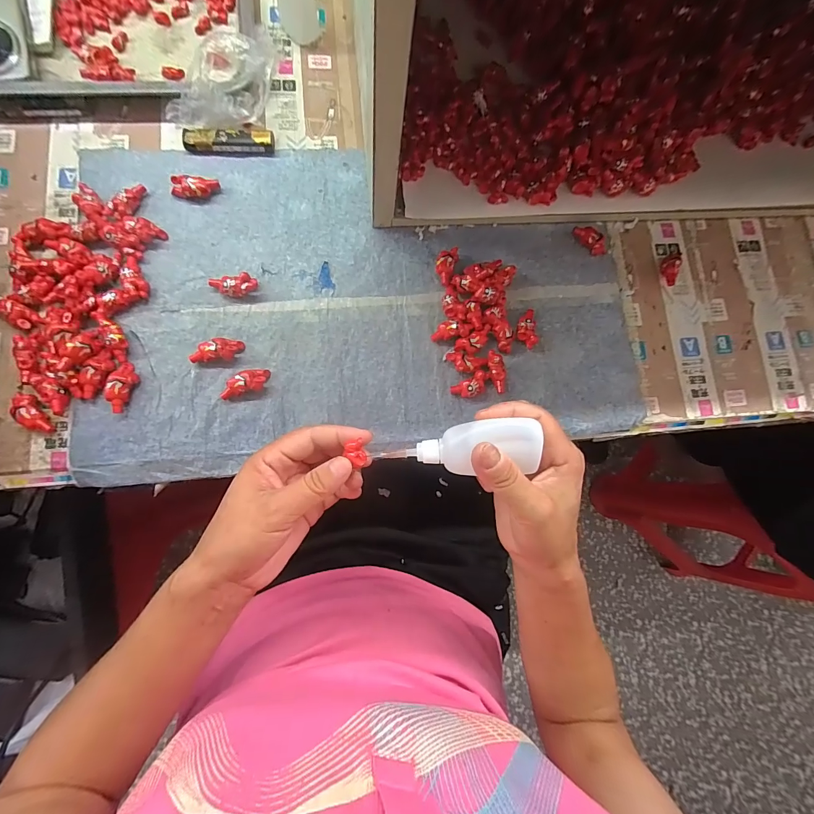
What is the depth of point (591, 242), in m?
0.364
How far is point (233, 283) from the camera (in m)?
0.320
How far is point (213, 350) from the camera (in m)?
0.308
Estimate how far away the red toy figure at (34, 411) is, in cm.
29.4
